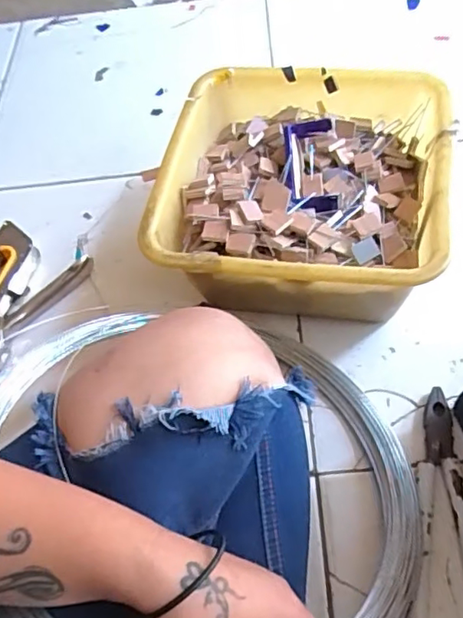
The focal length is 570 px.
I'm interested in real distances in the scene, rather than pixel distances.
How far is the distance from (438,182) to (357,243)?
90 millimetres

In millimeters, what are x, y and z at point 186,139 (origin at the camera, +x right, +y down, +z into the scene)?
(-44, -173, 599)

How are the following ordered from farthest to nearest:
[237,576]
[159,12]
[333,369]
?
[159,12], [333,369], [237,576]

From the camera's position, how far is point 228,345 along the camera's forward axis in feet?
1.380

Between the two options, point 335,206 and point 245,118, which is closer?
point 335,206

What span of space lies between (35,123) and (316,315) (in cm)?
53.2

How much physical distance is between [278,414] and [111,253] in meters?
0.373

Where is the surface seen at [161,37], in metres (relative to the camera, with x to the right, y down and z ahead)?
(-0.106, -0.422, 0.920)

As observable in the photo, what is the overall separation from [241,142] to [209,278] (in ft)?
0.600

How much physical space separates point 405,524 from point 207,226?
1.008 ft

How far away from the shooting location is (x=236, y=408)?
0.383 m

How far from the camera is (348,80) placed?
0.611 metres

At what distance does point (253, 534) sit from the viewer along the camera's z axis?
36.9cm

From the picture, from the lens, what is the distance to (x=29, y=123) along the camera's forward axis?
33.95 inches

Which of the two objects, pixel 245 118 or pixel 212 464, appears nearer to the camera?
pixel 212 464

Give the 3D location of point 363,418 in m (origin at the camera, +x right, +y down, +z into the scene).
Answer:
(0.123, 0.102, 0.520)

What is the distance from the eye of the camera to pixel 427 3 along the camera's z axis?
0.909m

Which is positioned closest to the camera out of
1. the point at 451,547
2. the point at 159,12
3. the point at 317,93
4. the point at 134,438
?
the point at 134,438

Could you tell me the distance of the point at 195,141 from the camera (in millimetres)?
614

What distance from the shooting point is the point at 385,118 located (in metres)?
0.619

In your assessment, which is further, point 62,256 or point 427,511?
point 62,256

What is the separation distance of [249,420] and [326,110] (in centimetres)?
39.6

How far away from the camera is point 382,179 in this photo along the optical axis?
57.9cm
